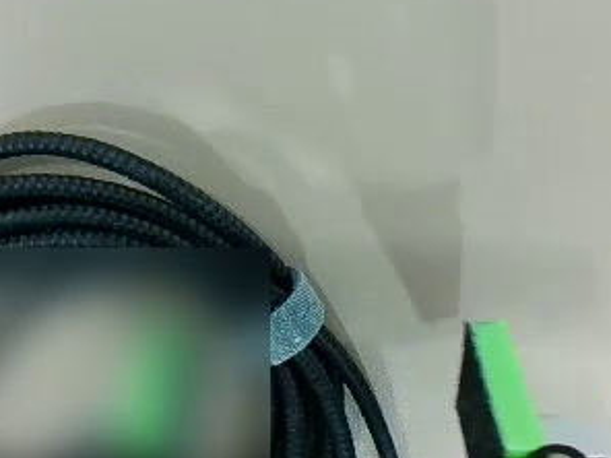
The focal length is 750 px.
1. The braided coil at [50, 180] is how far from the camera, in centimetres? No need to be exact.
Estimated at 13 centimetres.
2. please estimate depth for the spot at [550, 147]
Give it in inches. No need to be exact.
I'd say 6 inches.
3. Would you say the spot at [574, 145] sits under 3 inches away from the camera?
No.
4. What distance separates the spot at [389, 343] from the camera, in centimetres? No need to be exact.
17 centimetres.
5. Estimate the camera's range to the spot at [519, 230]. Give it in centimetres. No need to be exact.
Maybe 16 centimetres.
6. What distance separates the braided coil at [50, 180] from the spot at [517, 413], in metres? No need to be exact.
Somewhere around 0.09 metres.
